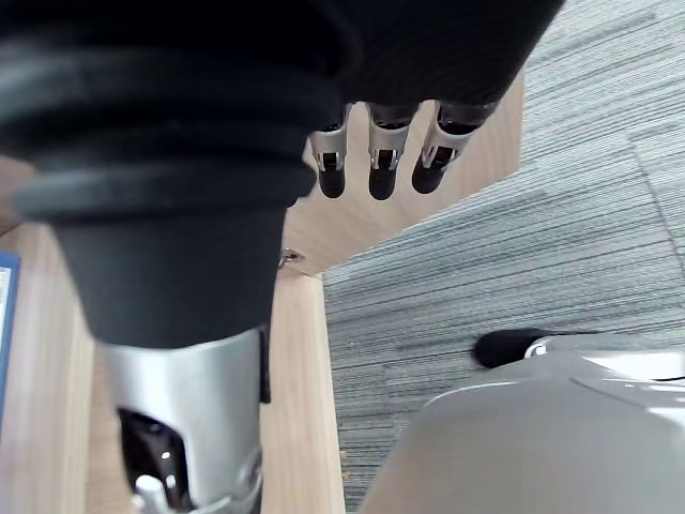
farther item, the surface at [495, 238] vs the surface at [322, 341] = surface at [322, 341]
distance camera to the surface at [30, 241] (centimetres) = 36.7
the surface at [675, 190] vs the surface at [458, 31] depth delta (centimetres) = 42.1
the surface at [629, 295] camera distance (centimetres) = 48.0
